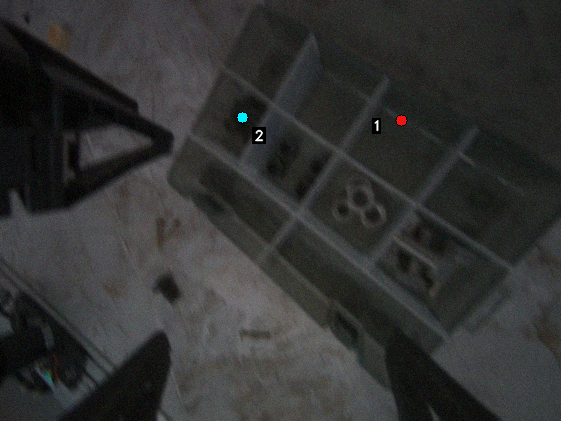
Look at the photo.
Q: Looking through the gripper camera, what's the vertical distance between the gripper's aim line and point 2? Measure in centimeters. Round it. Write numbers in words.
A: five centimetres up
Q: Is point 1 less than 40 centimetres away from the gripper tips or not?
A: yes
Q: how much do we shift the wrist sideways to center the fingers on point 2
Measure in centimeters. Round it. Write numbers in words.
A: four centimetres to the left
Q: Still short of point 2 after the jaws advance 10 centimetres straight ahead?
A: yes
